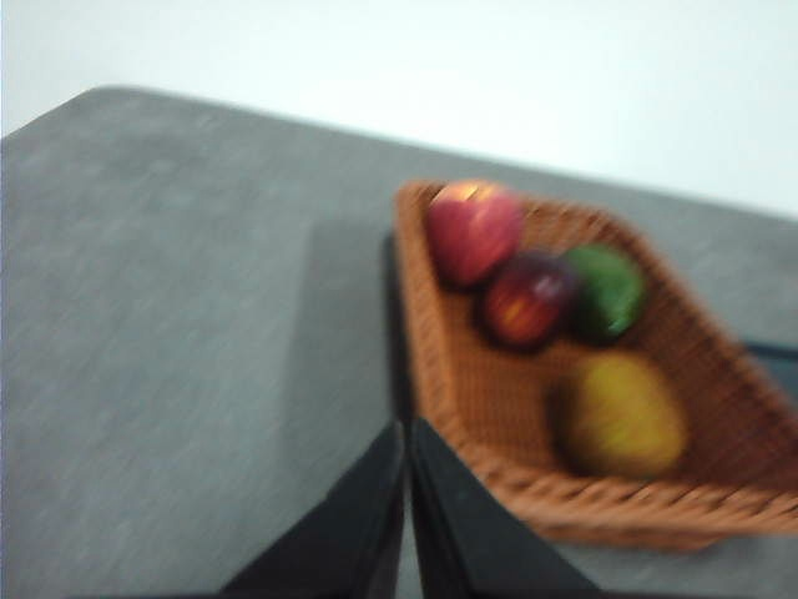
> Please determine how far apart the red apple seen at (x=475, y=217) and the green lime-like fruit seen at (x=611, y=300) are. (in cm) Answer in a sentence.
Between the red apple seen at (x=475, y=217) and the green lime-like fruit seen at (x=611, y=300), the distance is 10.3 cm.
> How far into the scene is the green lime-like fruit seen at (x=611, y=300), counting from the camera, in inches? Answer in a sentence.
Measured from the camera, the green lime-like fruit seen at (x=611, y=300) is 14.4 in away.
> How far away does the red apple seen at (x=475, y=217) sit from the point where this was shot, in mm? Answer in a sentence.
The estimated depth of the red apple seen at (x=475, y=217) from the camera is 379 mm.
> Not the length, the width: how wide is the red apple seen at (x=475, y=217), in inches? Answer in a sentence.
The breadth of the red apple seen at (x=475, y=217) is about 2.6 in.
